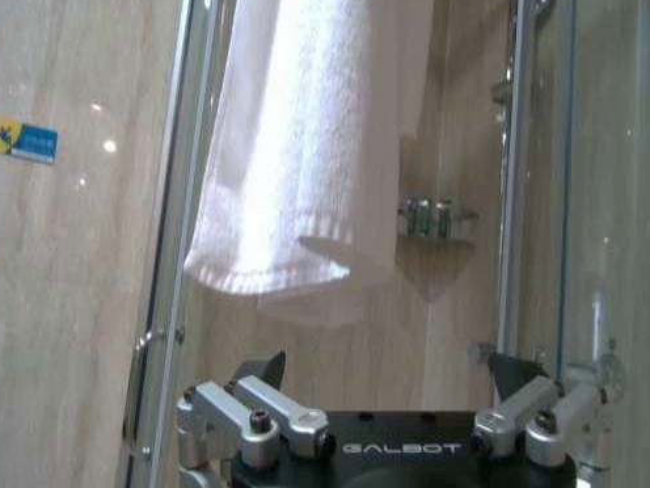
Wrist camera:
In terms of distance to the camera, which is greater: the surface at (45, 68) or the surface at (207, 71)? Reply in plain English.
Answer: I think the surface at (45, 68).
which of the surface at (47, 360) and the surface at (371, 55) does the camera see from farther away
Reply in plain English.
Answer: The surface at (47, 360).
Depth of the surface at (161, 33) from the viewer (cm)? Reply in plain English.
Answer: Roughly 118.6 cm from the viewpoint.
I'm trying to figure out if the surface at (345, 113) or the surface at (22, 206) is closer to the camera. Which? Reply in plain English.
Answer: The surface at (345, 113), by the look of it.
